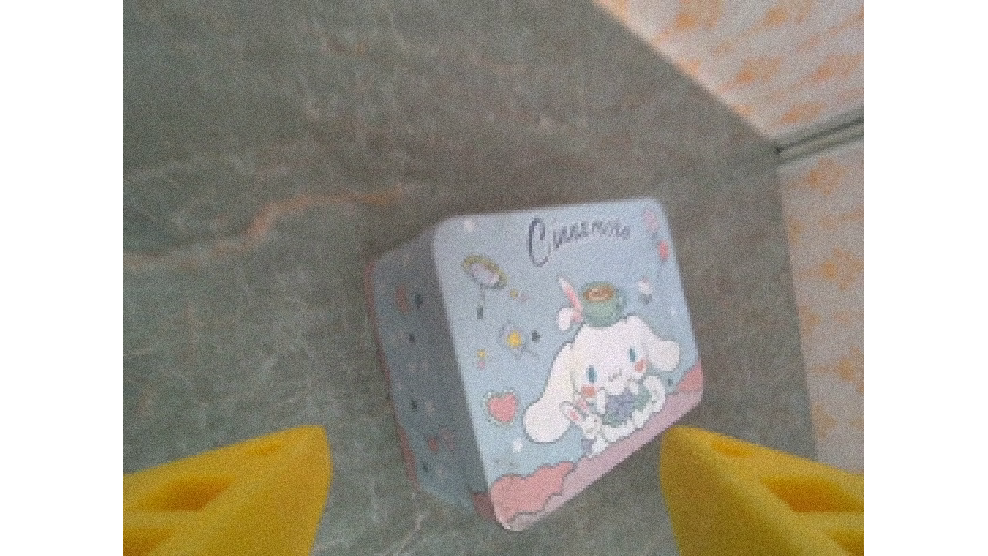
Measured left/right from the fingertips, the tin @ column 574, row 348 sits 4 cm to the right.
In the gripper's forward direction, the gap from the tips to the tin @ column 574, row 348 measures 11 cm.
